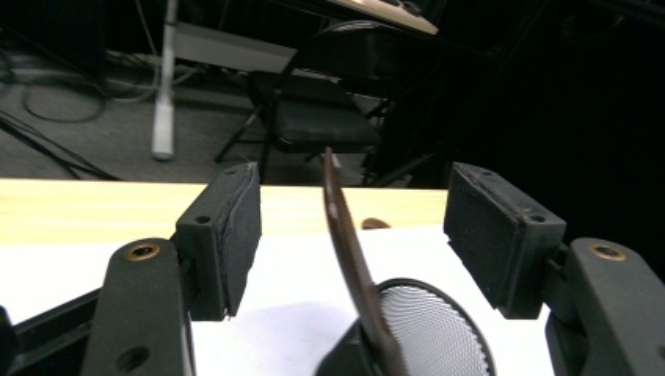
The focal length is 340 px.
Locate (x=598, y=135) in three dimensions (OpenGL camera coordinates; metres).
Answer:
(0.803, 0.159, -1.019)

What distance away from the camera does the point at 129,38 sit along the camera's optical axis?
1.500m

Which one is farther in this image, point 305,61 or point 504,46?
point 504,46

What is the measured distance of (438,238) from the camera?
449 millimetres

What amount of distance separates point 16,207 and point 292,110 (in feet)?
2.656

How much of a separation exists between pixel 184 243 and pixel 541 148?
4.369 feet

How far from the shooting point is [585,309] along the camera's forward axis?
60mm

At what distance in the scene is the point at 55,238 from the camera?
28.4cm

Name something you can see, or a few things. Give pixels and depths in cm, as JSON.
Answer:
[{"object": "comb", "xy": [345, 243], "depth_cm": 13.6}]

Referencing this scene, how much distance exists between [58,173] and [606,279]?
1.425m

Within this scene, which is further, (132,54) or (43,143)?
(132,54)

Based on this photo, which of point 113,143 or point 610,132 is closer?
point 610,132

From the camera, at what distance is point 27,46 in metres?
1.332

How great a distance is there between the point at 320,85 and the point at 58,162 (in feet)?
3.044

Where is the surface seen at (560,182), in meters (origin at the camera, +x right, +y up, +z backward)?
(0.754, 0.019, -1.117)

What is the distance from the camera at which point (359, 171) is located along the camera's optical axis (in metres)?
1.687

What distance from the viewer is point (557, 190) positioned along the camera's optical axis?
1123 millimetres

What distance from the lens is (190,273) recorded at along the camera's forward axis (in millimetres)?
73
